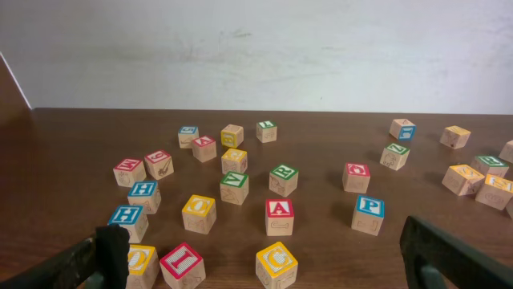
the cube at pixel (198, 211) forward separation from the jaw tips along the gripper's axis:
16cm
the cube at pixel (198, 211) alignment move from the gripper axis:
left 7cm, then down 13cm
